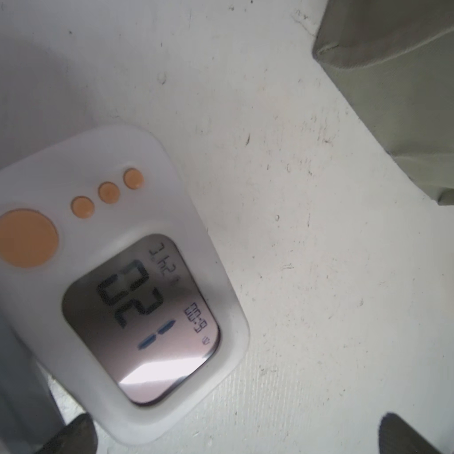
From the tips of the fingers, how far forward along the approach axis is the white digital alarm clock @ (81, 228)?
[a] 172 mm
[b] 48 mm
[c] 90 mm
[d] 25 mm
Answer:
d
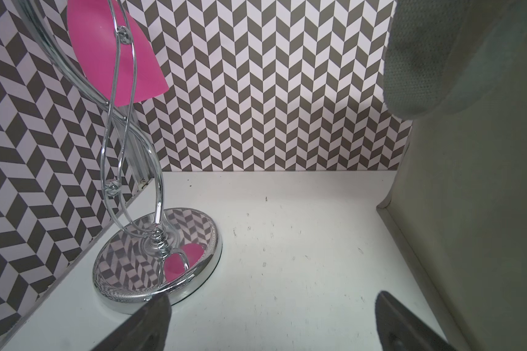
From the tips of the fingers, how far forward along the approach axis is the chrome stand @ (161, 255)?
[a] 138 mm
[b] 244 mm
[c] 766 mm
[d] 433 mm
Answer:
a
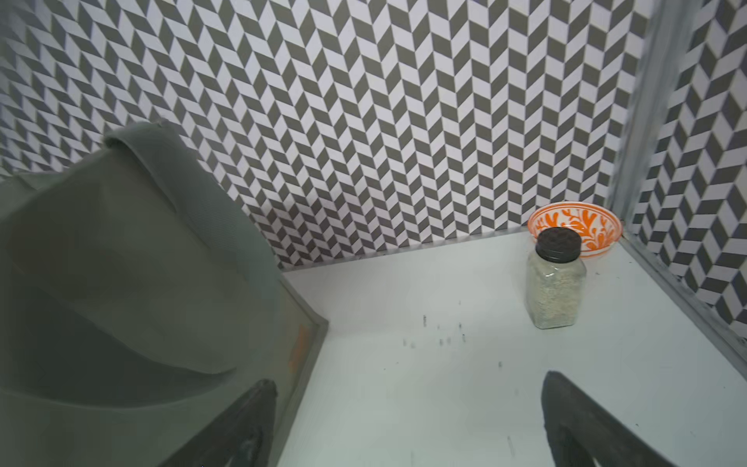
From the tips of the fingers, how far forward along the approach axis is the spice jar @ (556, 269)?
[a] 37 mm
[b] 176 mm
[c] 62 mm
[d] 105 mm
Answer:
b
